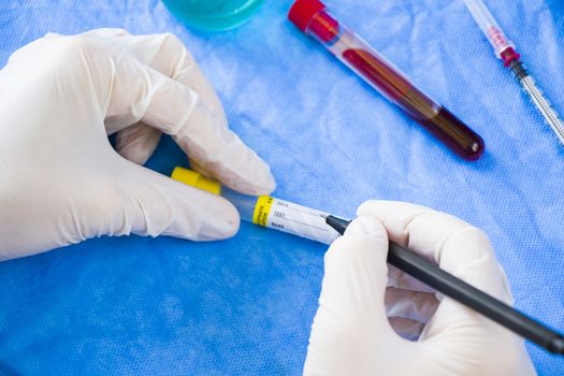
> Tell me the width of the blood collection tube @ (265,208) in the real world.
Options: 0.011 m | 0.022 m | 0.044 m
0.011 m
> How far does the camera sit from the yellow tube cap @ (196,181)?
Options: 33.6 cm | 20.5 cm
33.6 cm
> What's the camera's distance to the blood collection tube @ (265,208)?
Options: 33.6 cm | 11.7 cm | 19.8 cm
33.6 cm
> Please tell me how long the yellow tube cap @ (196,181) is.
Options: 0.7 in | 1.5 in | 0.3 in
0.7 in
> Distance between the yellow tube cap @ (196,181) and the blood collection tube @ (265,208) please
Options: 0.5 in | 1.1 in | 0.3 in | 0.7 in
1.1 in
